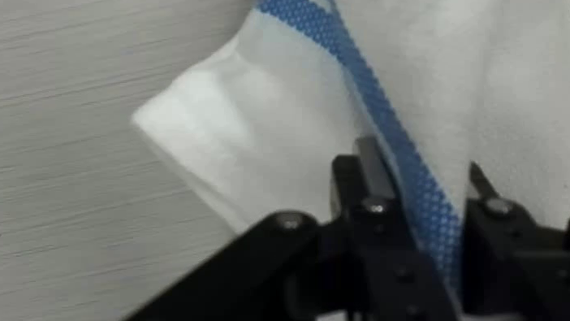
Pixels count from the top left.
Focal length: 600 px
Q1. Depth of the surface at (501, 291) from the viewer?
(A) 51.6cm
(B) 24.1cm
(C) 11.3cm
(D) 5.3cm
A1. (C)

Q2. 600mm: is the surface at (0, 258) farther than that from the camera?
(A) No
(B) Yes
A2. (A)

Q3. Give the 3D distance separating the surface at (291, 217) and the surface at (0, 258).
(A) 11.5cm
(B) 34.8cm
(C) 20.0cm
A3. (B)

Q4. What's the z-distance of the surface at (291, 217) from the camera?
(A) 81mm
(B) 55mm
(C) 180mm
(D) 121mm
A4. (D)

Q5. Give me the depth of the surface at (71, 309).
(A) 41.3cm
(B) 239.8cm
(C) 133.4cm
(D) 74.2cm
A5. (A)

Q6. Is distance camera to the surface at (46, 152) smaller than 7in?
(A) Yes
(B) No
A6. (B)

